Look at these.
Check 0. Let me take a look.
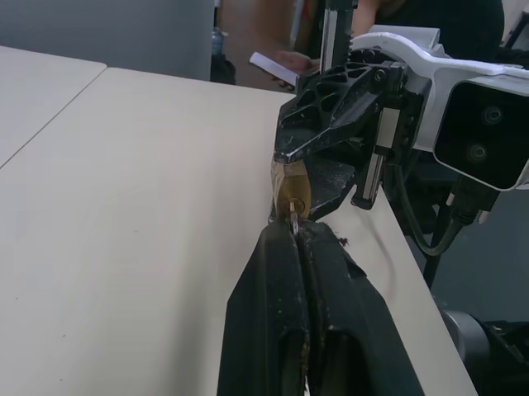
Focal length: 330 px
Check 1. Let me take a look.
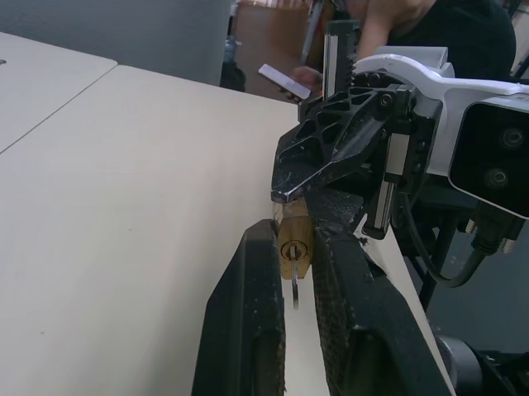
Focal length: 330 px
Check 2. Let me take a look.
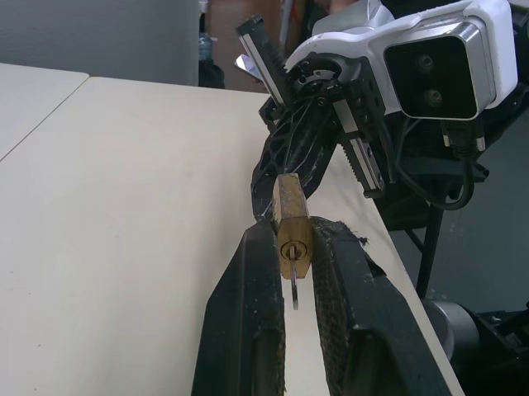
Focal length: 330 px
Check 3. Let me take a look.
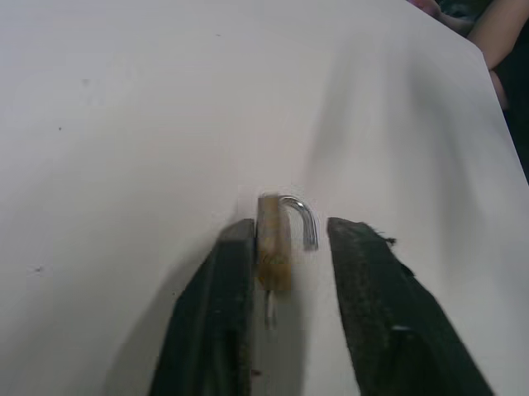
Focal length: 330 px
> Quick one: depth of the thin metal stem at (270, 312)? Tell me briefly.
Maybe 10.0 centimetres.
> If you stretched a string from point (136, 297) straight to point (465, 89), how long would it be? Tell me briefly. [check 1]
Just about 22.7 centimetres.
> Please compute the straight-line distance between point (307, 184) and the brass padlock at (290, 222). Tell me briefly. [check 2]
Best guess: 6.5 centimetres.
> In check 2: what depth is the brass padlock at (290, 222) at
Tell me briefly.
Estimated at 9.4 centimetres.
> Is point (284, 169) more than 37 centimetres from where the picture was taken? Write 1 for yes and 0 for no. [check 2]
0
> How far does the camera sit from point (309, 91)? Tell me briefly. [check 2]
16.0 centimetres from the camera.
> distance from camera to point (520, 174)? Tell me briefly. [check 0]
12.9 centimetres, roughly.
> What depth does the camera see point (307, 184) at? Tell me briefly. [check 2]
It's roughly 15.6 centimetres from the lens.
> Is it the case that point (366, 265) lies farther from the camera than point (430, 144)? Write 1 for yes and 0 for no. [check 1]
0
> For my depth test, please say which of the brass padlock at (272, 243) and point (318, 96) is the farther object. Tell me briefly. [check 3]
point (318, 96)
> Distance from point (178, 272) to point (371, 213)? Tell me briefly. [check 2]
~19.5 centimetres
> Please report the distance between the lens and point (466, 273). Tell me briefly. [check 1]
Somewhere near 17.5 centimetres.
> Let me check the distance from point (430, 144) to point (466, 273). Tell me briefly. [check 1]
Approximately 8.5 centimetres.
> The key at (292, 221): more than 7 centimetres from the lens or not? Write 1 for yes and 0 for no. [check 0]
1
